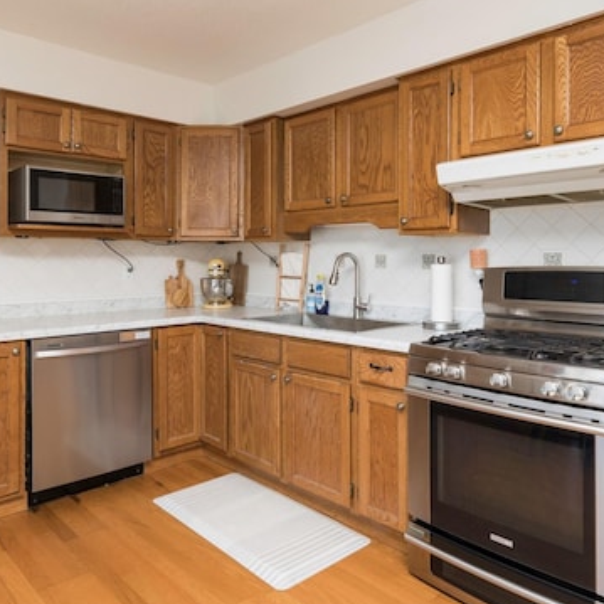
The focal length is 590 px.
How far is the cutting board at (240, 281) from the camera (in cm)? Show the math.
Opposite edges: (240, 251), (237, 305)
True size: about 40.7 cm
Size in pixels = sqrt((240 - 237)^2 + (305 - 251)^2) = 54 px
Distance = focal length * true size / size in pixels = 590 * 40.7 / 54 = 444.7 cm
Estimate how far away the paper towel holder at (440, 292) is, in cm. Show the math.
Opposite edges: (437, 256), (440, 330)
True size: about 36.8 cm
Size in pixels = sqrt((440 - 437)^2 + (330 - 256)^2) = 74 px
Distance = focal length * true size / size in pixels = 590 * 36.8 / 74 = 293.4 cm
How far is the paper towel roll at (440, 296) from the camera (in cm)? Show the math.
Opposite edges: (442, 261), (442, 323)
True size: about 30.4 cm
Size in pixels = 323 - 261 = 62 px
Distance = focal length * true size / size in pixels = 590 * 30.4 / 62 = 289.3 cm
